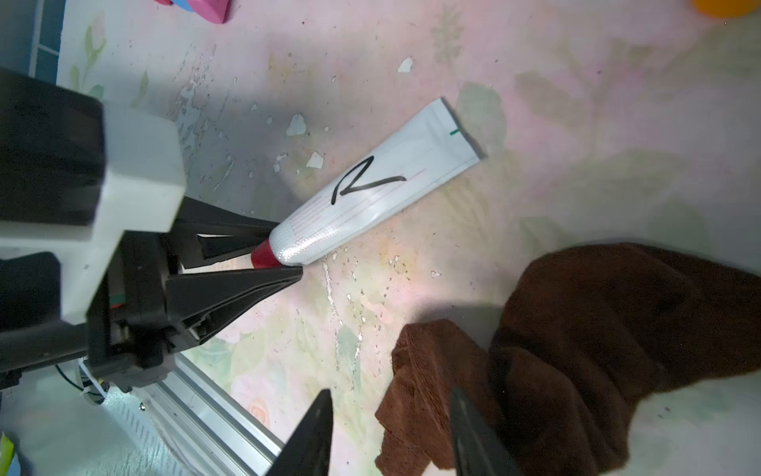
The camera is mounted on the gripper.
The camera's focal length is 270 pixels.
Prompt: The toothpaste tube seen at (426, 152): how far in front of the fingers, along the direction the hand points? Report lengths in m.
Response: 0.123 metres.

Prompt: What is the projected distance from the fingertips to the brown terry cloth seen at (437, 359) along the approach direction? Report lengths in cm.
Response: 3.9 centimetres.

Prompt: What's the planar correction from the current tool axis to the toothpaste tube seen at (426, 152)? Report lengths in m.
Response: 0.028 metres right and 0.059 metres up.

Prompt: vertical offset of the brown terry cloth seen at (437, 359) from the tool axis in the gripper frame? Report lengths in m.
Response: 0.026 metres down.

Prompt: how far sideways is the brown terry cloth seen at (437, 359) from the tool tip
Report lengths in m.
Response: 0.028 metres right.

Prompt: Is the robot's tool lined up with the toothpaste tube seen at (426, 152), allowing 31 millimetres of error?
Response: No.

